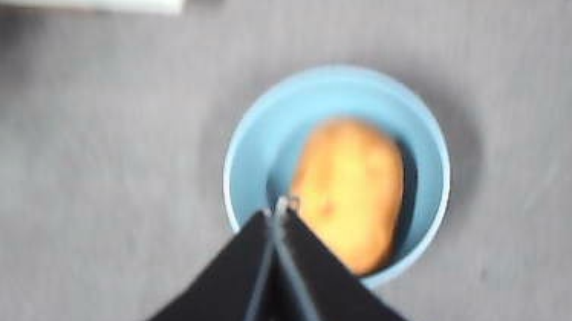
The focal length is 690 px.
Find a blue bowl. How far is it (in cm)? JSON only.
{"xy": [273, 132], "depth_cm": 40.1}
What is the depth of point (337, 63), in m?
0.44
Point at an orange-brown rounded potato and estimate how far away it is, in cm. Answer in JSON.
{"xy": [347, 185], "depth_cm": 35.6}
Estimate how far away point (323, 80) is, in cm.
39.0
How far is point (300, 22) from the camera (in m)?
0.46
